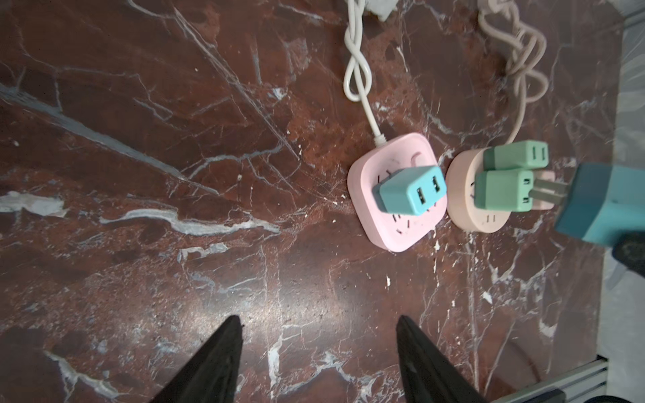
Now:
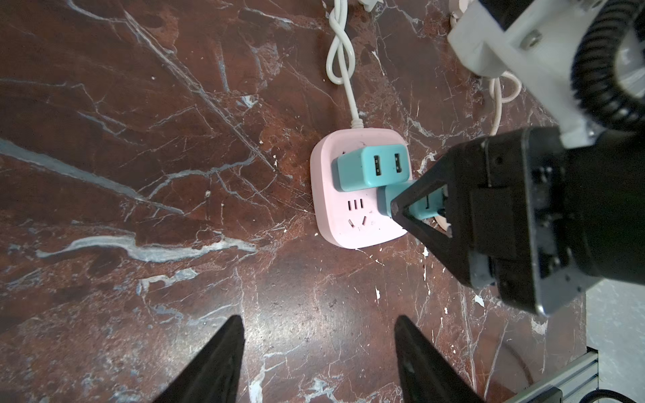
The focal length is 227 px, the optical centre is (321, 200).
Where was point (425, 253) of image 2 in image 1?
[437, 247]
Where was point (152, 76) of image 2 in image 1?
[196, 68]
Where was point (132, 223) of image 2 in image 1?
[175, 200]
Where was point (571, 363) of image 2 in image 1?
[578, 369]
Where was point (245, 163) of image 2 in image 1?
[273, 151]
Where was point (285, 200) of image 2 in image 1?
[307, 188]
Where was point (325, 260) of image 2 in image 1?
[340, 245]
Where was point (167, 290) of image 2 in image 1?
[202, 260]
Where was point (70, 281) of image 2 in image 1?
[125, 246]
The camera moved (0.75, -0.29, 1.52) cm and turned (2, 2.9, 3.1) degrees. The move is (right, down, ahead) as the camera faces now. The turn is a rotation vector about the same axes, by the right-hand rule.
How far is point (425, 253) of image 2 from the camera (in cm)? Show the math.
Match in image 1: (437, 247)
Lens distortion: small
Corrected for the turn = (437, 247) rotated by (-2, -2.9, -3.1) degrees = (426, 248)
Disparity in y = 248 − 253 = -5 px, too small to triangulate
Depth ≈ 28.0 cm
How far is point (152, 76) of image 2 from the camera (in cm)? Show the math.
Match in image 1: (196, 68)
Lens distortion: small, but non-square pixels can throw off triangulation
Depth ≈ 16.1 cm
